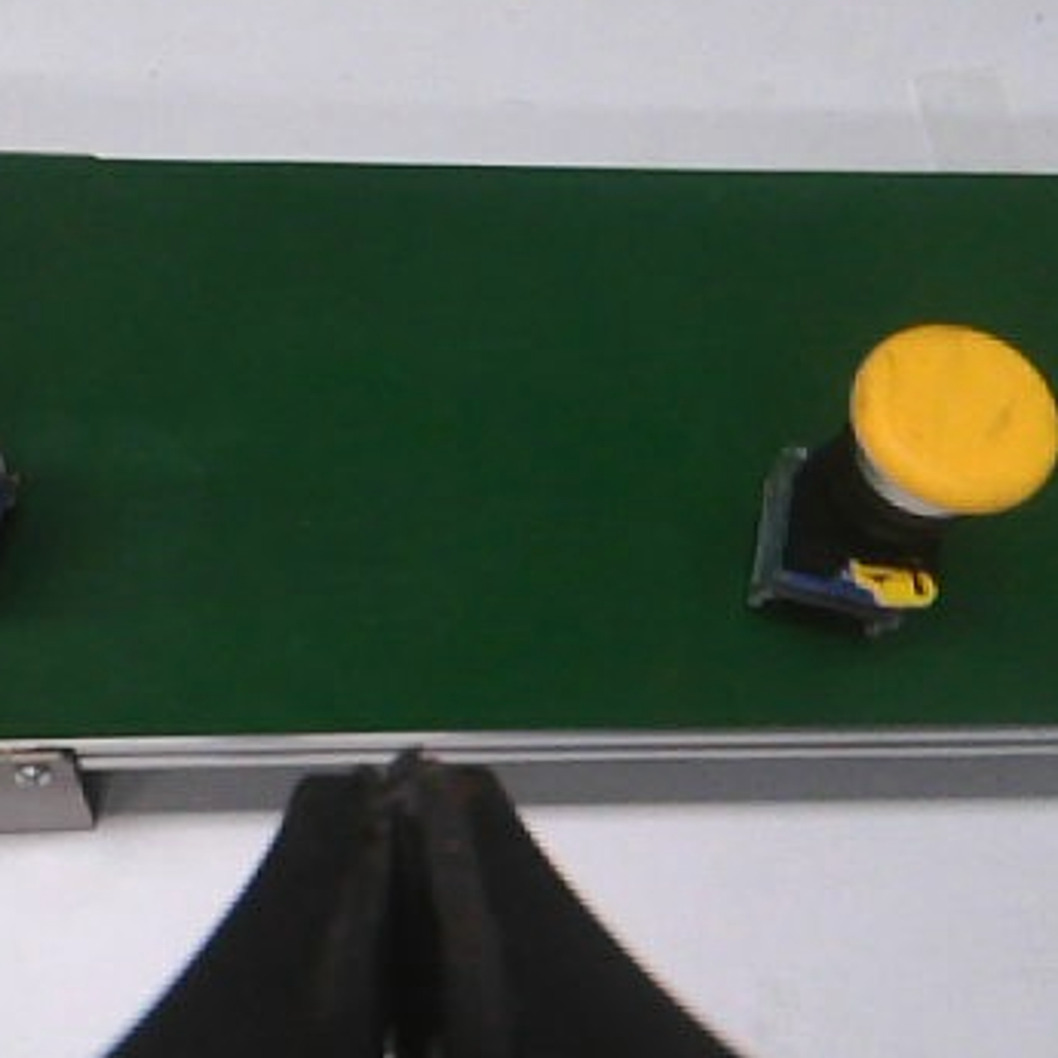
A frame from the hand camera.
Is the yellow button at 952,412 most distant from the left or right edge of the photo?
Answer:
left
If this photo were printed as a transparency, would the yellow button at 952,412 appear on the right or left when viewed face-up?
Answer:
right
